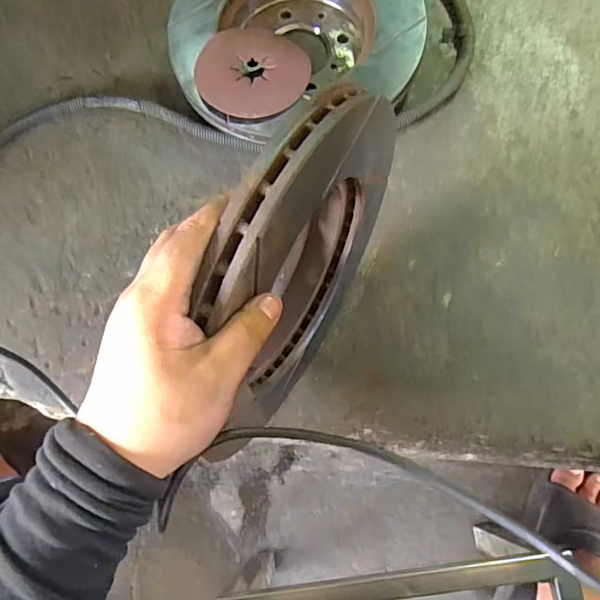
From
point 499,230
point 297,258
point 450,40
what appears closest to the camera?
point 297,258

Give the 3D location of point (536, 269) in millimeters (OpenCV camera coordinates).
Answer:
(219, -28, 494)

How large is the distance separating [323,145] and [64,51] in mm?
470

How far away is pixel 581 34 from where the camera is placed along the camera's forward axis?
565 mm

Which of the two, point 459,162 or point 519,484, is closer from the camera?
point 459,162

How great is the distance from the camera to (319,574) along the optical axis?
647 millimetres

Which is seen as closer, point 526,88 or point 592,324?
point 592,324

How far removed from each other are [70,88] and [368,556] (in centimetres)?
63.6

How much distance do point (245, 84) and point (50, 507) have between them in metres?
0.417

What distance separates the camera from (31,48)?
1.928ft

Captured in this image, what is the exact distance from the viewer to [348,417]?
0.475m

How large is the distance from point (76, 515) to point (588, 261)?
465 mm

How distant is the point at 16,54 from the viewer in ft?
1.924

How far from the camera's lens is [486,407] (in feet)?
1.510

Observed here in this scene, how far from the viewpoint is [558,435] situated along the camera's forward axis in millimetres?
453

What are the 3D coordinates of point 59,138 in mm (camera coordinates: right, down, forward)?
(-251, -169, 556)

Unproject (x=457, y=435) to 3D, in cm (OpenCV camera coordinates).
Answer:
(13.6, 11.8, 46.2)

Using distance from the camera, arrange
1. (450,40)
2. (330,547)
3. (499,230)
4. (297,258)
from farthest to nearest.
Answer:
(330,547), (450,40), (499,230), (297,258)

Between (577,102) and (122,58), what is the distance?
1.583 feet

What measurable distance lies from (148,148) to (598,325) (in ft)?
1.518

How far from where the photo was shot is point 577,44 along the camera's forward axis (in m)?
0.560

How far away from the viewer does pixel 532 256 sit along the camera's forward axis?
498 mm

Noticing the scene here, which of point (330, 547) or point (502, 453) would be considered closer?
point (502, 453)
